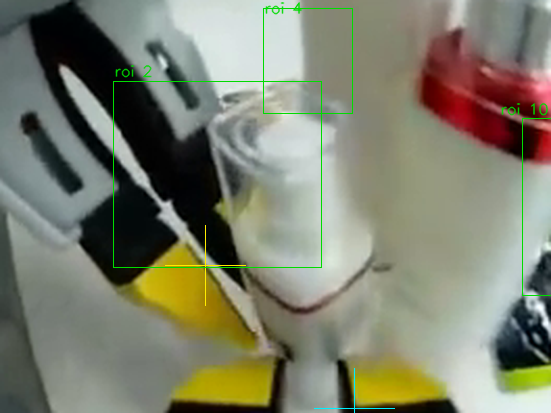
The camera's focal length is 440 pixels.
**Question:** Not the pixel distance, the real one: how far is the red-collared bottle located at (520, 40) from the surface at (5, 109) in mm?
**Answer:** about 125mm

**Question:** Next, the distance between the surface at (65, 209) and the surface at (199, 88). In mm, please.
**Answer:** about 61mm

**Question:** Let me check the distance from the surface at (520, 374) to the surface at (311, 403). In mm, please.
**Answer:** about 84mm

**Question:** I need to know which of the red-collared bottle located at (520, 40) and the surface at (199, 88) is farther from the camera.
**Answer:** the surface at (199, 88)

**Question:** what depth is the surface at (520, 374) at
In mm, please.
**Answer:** about 148mm

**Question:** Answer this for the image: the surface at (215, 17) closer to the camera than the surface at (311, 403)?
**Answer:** no

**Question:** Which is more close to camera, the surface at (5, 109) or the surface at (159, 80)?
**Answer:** the surface at (5, 109)

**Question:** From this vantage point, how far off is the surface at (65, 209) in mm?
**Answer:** about 109mm

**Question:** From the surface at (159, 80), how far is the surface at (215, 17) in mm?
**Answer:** about 344mm

